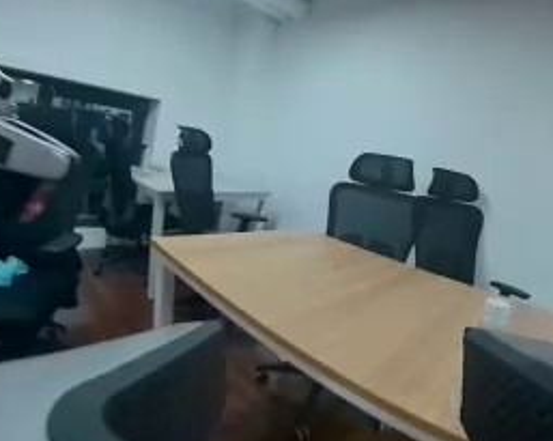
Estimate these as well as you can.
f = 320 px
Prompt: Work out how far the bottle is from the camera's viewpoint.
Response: 0.31 meters.

